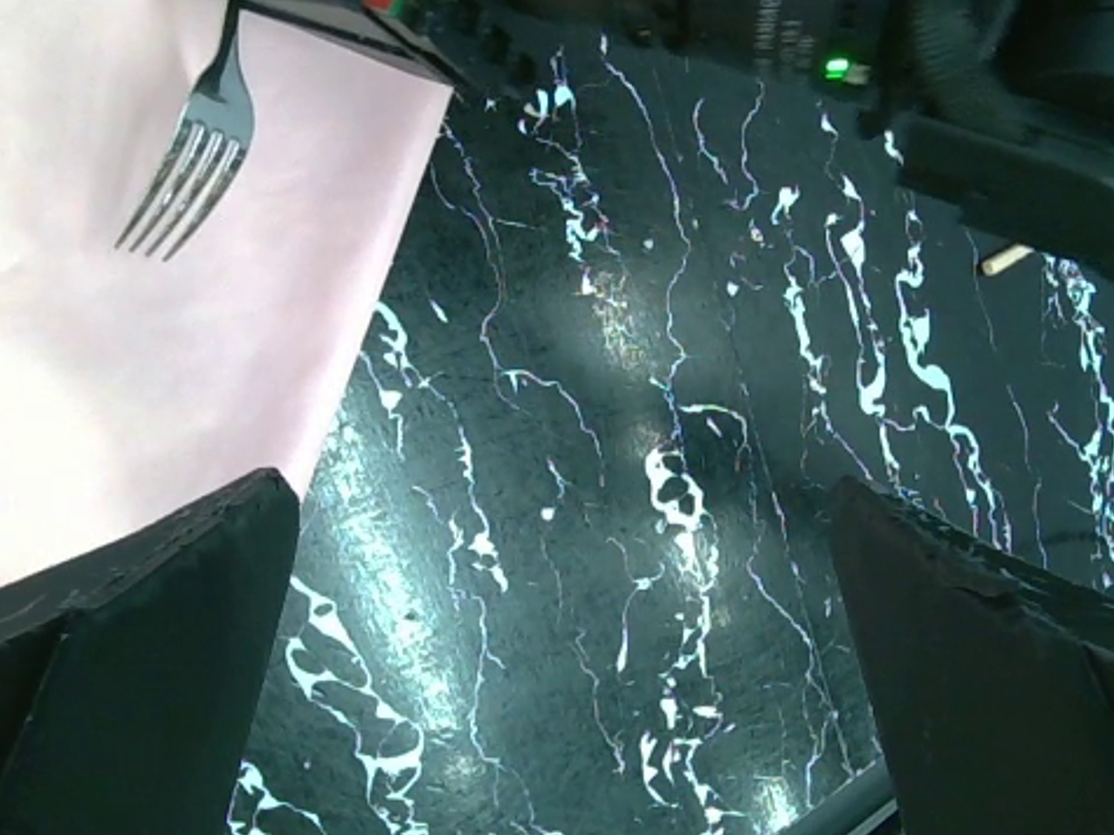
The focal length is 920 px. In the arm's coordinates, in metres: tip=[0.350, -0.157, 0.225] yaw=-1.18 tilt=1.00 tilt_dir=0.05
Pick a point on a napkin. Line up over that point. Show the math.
Napkin: at (43, 389)
Spot straight below the gripper: (308, 447)
Offset right in the picture: about -0.085 m
Offset up in the picture: about 0.019 m
Picture right, in the arm's axes = (cos(yaw), sin(yaw)) = (cos(-1.18), sin(-1.18)) = (0.381, -0.925)
Picture up, in the arm's axes = (-sin(yaw), cos(yaw)) = (0.925, 0.381)
Move = offset right * picture right + offset up * picture up = -0.085 * (0.381, -0.925) + 0.019 * (0.925, 0.381) = (-0.015, 0.086) m
New position = tip + move = (0.350, -0.157) + (-0.015, 0.086) = (0.335, -0.071) m
Distance to move = sqrt((-0.015)^2 + 0.086^2) = 0.087 m
Lined up before the move (within 0.02 m)? 0.087 >= 0.02, so no
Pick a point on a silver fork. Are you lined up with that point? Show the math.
Silver fork: at (214, 129)
Spot straight below the gripper: (308, 447)
Offset right in the picture: about -0.037 m
Offset up in the picture: about 0.110 m
Picture right, in the arm's axes = (cos(yaw), sin(yaw)) = (cos(-1.18), sin(-1.18)) = (0.381, -0.925)
Picture up, in the arm's axes = (-sin(yaw), cos(yaw)) = (0.925, 0.381)
Move = offset right * picture right + offset up * picture up = -0.037 * (0.381, -0.925) + 0.110 * (0.925, 0.381) = (0.088, 0.076) m
New position = tip + move = (0.350, -0.157) + (0.088, 0.076) = (0.438, -0.081) m
Distance to move = sqrt(0.088^2 + 0.076^2) = 0.116 m
Lined up (within 0.02 m)? 0.116 >= 0.02, so no
